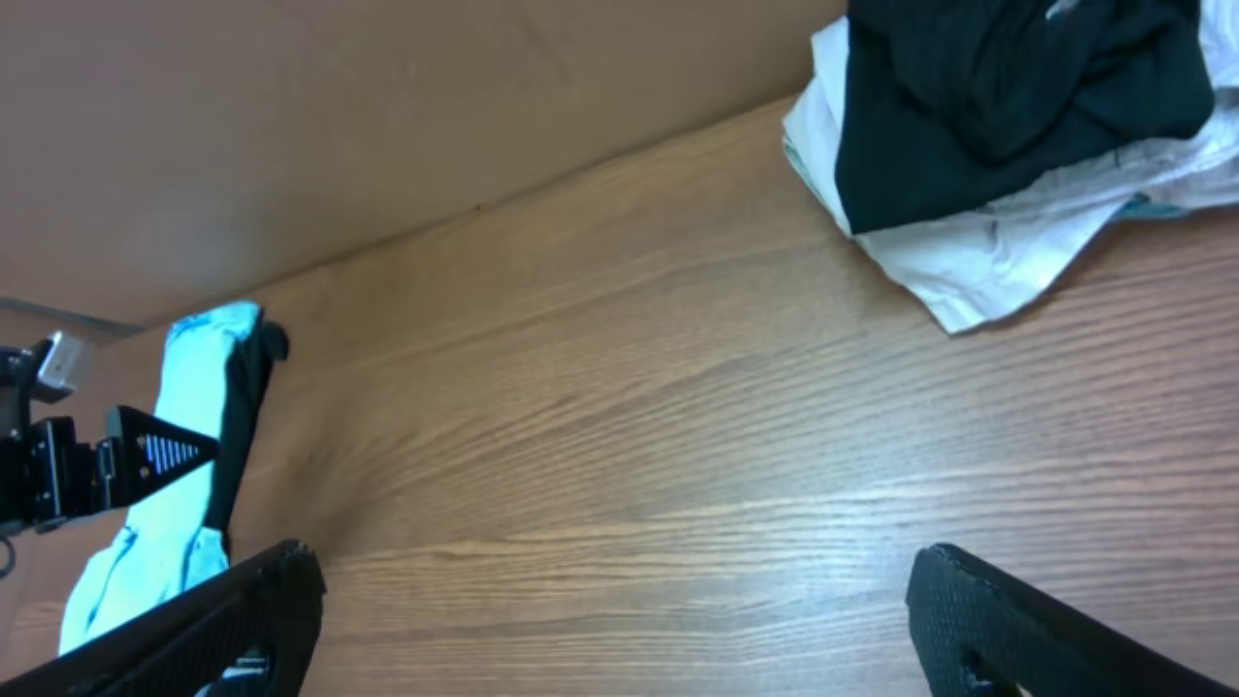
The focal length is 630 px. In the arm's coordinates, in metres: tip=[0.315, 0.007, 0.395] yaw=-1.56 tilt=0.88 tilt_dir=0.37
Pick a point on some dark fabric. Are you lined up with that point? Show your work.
Dark fabric: pixel (1003, 88)
Spot straight below the gripper: (839, 594)
Error right in the picture ≈ 0.135 m
Error up in the picture ≈ 0.268 m
Picture right, in the arm's axes = (cos(yaw), sin(yaw)) = (cos(-1.56), sin(-1.56)) = (0.011, -1.000)
Picture up, in the arm's axes = (-sin(yaw), cos(yaw)) = (1.000, 0.011)
Move = error right * picture right + error up * picture up = 0.135 * (0.011, -1.000) + 0.268 * (1.000, 0.011) = (0.269, -0.132) m
Target = tip + move = (0.315, 0.007) + (0.269, -0.132) = (0.584, -0.125) m
Length of the move = sqrt(0.269^2 + (-0.132)^2) = 0.300 m
Lined up (within 0.02 m)? 0.300 >= 0.02, so no
